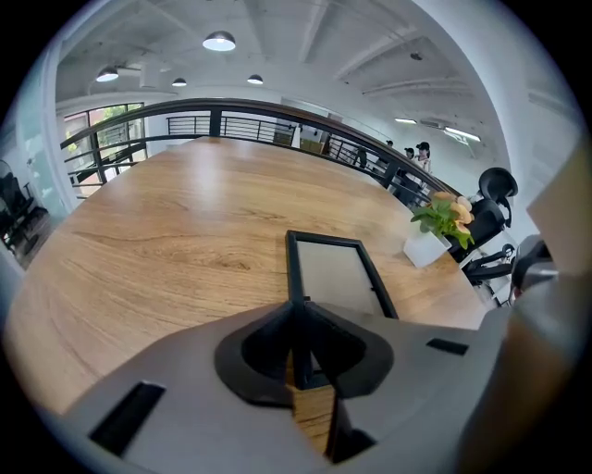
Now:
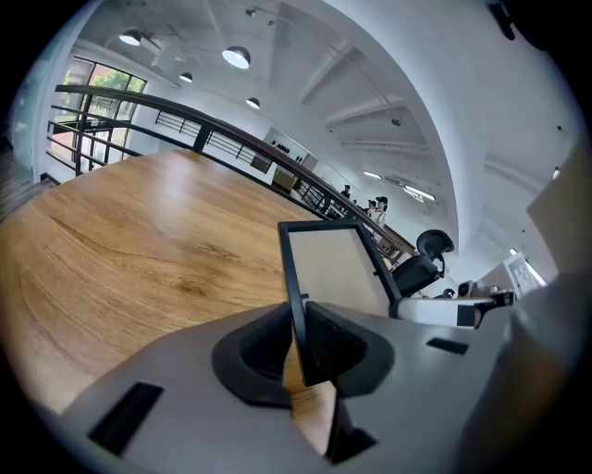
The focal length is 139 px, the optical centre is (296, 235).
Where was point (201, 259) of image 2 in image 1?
[238, 226]
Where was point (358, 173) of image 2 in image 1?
[390, 122]
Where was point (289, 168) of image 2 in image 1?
[315, 124]
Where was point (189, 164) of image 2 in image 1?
[209, 146]
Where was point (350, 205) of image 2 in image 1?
[392, 152]
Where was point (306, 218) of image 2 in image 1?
[348, 173]
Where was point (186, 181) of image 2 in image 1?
[209, 159]
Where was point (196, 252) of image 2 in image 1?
[231, 219]
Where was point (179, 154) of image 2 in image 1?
[198, 141]
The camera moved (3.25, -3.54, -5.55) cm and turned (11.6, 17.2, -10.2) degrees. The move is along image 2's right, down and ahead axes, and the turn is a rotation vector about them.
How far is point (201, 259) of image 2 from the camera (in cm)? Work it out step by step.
In image 1: (238, 226)
Lens distortion: too large to triangulate
Depth ≈ 19.8 cm
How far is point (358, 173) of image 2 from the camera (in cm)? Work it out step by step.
In image 1: (390, 122)
Lens distortion: too large to triangulate
Depth ≈ 554.1 cm
